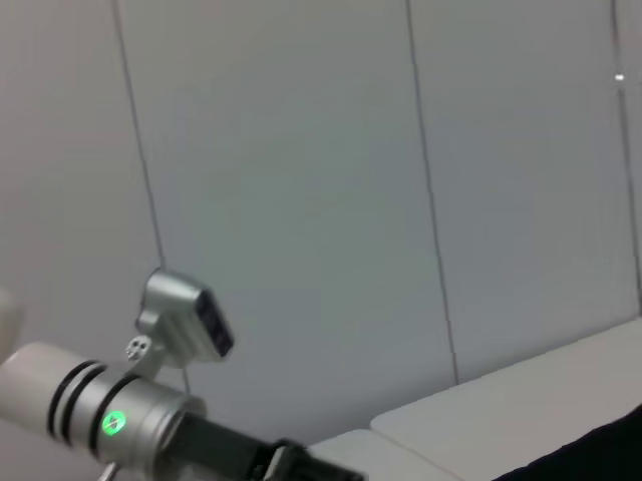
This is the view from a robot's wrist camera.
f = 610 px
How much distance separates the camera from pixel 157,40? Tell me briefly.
It's about 73.9 cm away.

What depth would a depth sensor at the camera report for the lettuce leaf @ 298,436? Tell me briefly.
I can't see the lettuce leaf here.

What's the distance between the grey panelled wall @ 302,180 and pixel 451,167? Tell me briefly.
About 23.9 cm.

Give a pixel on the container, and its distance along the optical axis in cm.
No container in view, so I can't say.

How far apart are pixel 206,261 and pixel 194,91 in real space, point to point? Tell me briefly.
It's about 21.3 cm.

